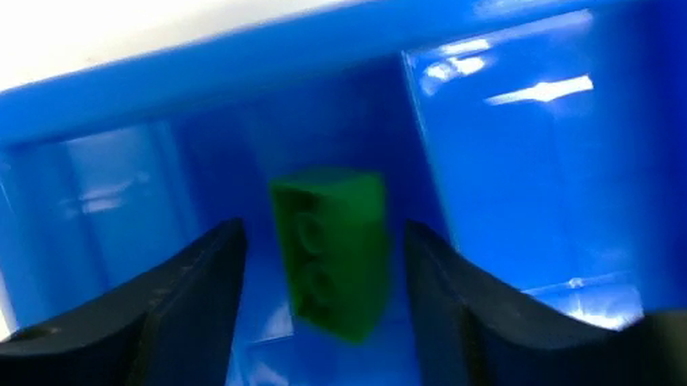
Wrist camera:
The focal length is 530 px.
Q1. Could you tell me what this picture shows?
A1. A green toy brick with studs sits in a shiny blue container, with two dark gripper fingers on either side of it.

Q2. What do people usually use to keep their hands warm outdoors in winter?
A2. Gloves or mittens

Q3. Which side of the fingers is the green lego at column 331, row 252 on, and how far over?
A3. 0.003 metres right, approximately.

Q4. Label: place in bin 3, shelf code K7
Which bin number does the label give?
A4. 3

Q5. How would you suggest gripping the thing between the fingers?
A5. Gently, by its opposite sides

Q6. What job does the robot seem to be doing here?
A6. Picking up or placing a toy brick

